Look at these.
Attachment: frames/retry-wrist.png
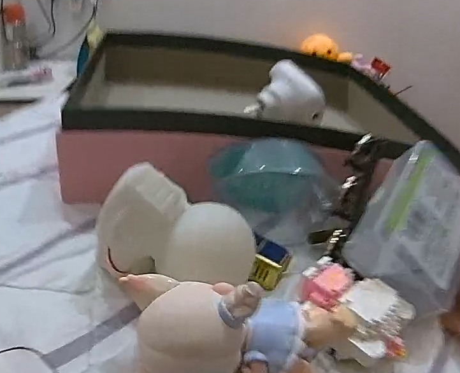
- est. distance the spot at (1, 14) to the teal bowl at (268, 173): 138.5 cm.
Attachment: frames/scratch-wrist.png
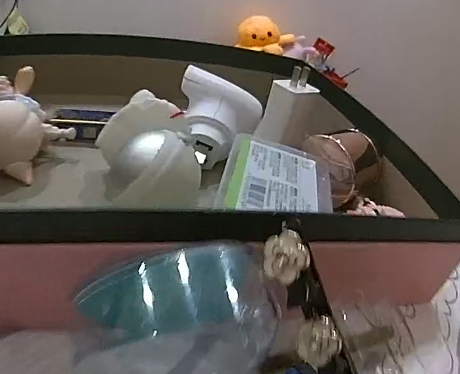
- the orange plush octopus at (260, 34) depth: 118.3 cm.
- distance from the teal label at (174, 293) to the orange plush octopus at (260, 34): 119.0 cm.
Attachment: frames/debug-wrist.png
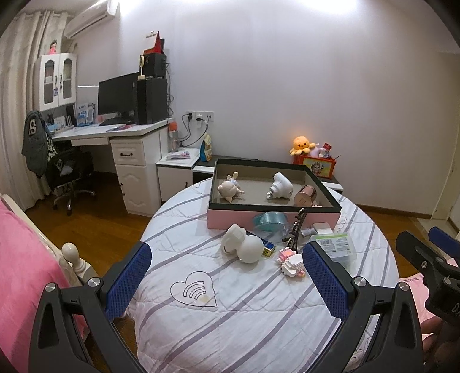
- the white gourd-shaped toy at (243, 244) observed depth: 27.3 cm.
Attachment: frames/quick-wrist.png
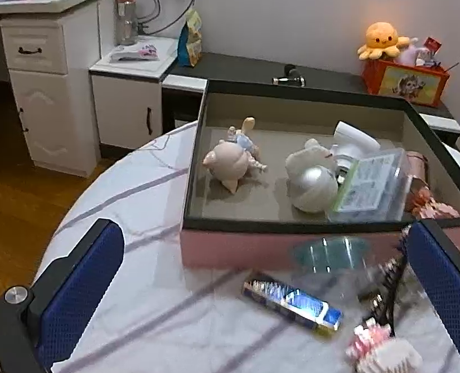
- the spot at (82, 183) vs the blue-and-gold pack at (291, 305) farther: The spot at (82, 183).
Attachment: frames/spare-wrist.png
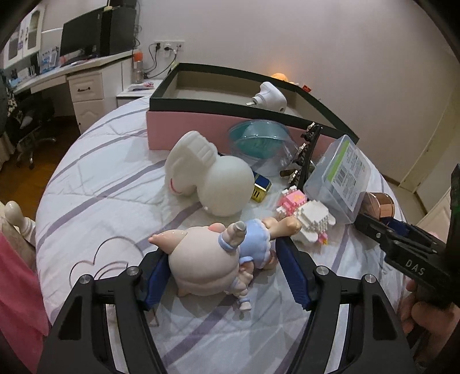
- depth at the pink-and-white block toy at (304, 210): 13.3 cm.
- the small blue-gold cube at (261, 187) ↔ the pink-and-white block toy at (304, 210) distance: 4.2 cm.
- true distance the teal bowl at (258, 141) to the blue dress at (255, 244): 10.4 cm.
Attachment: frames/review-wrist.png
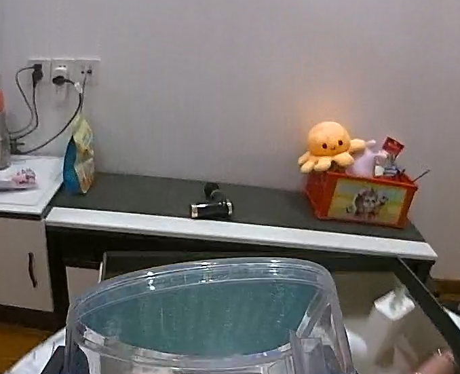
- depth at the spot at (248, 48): 129.1 cm.
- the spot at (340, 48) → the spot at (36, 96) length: 101.5 cm.
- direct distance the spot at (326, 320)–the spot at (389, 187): 127.1 cm.
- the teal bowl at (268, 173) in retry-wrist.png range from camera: 21.0 cm.
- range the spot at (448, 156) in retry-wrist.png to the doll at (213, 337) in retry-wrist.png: 25.5 cm.
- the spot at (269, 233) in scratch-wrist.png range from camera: 13.5 cm.
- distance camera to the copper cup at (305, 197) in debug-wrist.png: 40.1 cm.
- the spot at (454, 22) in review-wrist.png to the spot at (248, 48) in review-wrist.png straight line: 77.3 cm.
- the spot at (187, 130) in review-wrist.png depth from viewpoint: 138.1 cm.
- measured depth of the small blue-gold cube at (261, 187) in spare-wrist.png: 15.4 cm.
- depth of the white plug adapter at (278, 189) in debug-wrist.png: 43.6 cm.
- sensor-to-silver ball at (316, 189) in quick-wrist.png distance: 30.1 cm.
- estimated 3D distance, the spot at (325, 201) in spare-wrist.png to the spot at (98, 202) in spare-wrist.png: 19.5 cm.
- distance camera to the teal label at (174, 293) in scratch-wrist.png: 11.7 cm.
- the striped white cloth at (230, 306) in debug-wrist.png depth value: 20.7 cm.
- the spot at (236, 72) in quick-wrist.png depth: 130.8 cm.
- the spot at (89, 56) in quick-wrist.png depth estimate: 116.5 cm.
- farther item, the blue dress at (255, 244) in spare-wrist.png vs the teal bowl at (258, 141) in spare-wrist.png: The teal bowl.
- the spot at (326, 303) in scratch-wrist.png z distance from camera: 12.8 cm.
